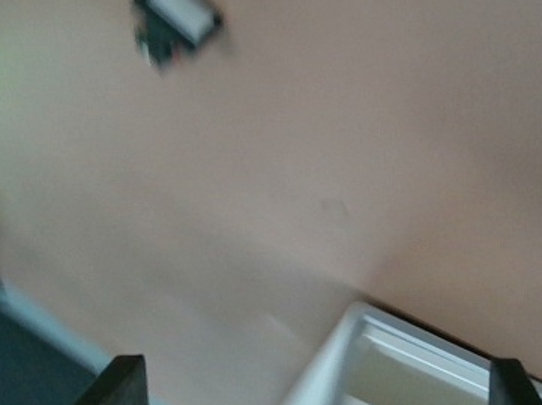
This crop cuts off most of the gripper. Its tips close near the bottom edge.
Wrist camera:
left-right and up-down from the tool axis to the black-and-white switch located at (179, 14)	left by 9.6 cm; up by 14.0 cm
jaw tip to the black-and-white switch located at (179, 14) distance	26.2 cm
